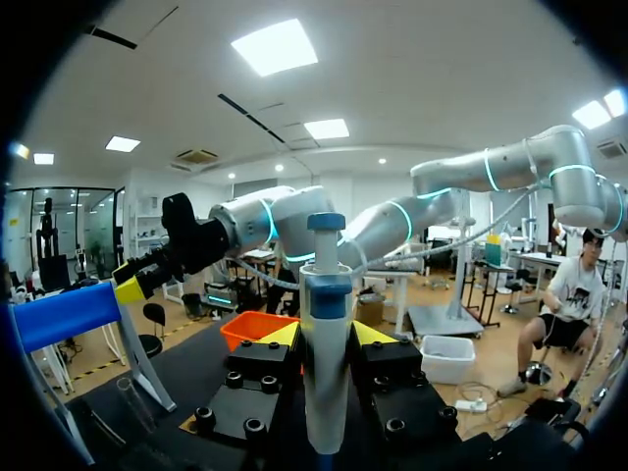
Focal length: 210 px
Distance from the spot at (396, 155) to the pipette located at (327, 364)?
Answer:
Roughly 4.28 m.
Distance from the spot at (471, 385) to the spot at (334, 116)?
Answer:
Roughly 3.32 m.
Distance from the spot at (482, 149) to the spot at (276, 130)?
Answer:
Roughly 3.74 m.
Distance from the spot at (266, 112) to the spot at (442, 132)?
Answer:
Roughly 2.66 m.
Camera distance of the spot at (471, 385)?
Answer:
Roughly 0.98 m.
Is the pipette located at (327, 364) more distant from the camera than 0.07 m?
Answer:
Yes.
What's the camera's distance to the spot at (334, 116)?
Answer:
Roughly 2.47 m.
